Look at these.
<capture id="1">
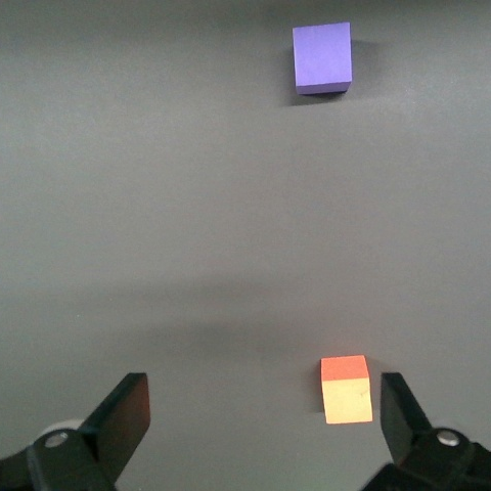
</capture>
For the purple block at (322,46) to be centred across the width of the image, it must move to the left.
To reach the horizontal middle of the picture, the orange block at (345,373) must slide left.
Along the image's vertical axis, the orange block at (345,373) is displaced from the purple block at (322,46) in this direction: down.
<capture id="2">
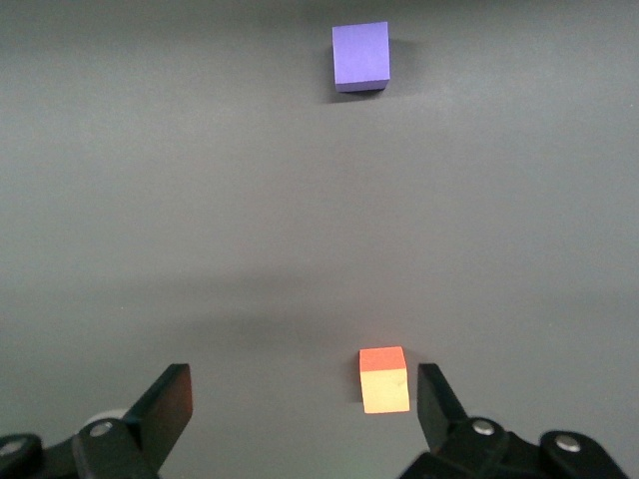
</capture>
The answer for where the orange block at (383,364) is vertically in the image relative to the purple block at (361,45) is down.
